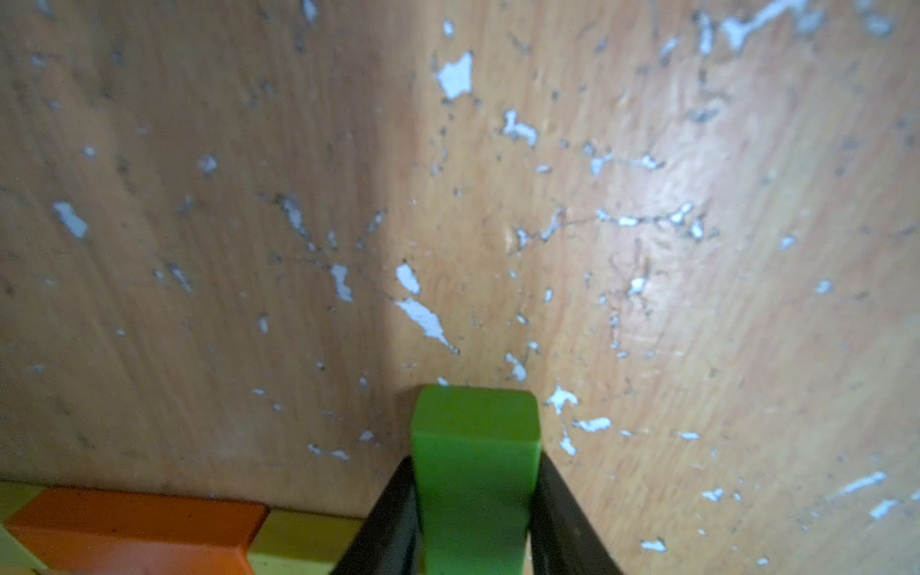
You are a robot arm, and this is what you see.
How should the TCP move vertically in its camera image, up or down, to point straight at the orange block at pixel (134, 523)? I'd say down.
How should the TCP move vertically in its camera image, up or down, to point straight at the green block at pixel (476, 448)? I'd say up.
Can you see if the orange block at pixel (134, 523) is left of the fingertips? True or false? True
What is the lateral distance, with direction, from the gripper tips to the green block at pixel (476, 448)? Just about 0.1cm right.
